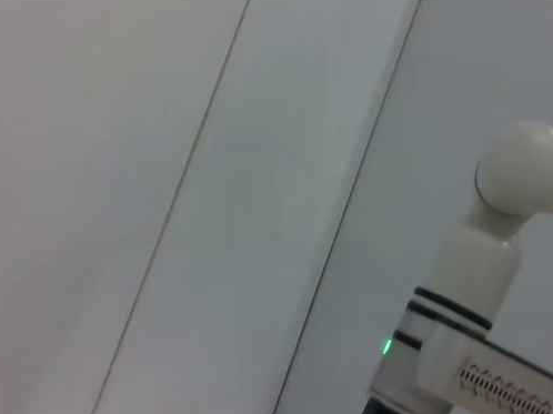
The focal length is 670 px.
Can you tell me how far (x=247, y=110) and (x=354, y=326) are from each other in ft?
1.270

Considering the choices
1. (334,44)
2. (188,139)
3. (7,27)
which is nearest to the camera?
(7,27)

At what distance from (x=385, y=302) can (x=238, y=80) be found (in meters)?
0.409

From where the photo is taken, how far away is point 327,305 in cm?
97.6

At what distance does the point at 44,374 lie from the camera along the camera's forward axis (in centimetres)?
57.8

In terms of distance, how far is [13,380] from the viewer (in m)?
0.551

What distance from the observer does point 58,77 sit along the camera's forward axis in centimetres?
50.6

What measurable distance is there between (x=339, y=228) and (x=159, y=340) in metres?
0.373

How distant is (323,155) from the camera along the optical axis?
2.923ft

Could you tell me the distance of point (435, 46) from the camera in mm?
976

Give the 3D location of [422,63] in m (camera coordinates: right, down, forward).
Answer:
(0.211, -0.208, 0.979)

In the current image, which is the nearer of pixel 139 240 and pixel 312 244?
pixel 139 240

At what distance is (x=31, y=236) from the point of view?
525mm

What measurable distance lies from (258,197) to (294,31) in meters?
0.191

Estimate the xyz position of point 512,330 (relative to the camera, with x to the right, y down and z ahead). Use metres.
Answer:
(0.300, 0.157, 0.860)

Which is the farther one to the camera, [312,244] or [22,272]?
[312,244]

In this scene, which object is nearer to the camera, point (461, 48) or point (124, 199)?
point (124, 199)

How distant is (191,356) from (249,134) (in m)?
0.256

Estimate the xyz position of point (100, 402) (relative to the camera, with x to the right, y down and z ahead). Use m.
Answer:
(-0.167, 0.186, 0.652)

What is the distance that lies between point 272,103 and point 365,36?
0.221 meters

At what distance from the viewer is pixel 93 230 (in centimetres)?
57.8

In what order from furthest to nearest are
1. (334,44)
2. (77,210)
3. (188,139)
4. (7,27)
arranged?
(334,44) → (188,139) → (77,210) → (7,27)

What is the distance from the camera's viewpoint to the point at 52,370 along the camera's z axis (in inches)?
23.03
